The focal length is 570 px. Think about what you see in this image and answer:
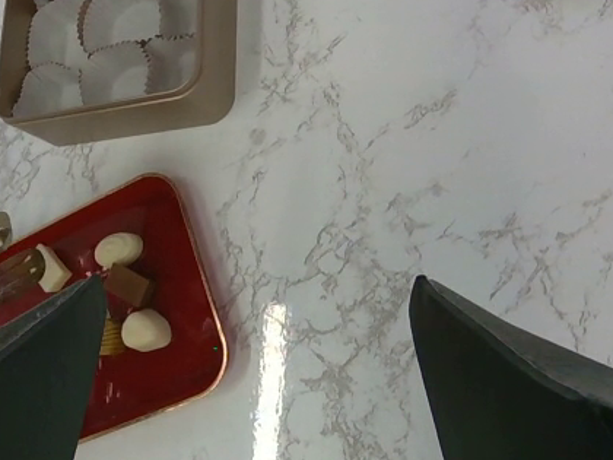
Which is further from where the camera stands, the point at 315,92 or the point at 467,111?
the point at 315,92

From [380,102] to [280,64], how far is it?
8.3cm

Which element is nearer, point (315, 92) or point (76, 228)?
point (315, 92)

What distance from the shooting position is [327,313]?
1.243 feet

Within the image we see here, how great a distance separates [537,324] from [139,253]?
0.275 meters

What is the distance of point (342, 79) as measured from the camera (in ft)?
1.332

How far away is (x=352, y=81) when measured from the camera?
404 millimetres

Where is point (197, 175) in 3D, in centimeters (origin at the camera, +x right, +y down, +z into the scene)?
(-8.3, -4.1, 42.7)

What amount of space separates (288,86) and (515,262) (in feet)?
0.649

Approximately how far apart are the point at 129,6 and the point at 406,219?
0.948ft

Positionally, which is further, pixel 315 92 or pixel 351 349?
pixel 315 92

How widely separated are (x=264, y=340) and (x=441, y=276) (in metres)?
0.124

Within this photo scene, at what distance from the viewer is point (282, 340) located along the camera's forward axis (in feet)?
1.260

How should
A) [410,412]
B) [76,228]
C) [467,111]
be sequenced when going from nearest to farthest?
1. [410,412]
2. [467,111]
3. [76,228]

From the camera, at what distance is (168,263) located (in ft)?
1.365

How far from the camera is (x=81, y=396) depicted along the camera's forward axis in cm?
12.7

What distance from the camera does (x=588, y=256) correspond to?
34.0cm

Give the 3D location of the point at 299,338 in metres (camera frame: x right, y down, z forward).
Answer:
(-0.005, 0.071, 0.381)

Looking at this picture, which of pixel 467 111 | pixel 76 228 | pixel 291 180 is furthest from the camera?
pixel 76 228

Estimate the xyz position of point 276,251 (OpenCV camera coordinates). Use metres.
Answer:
(-0.021, 0.015, 0.397)

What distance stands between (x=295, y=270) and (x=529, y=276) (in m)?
0.145

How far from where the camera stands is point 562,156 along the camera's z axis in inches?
13.93

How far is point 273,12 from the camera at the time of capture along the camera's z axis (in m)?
0.433
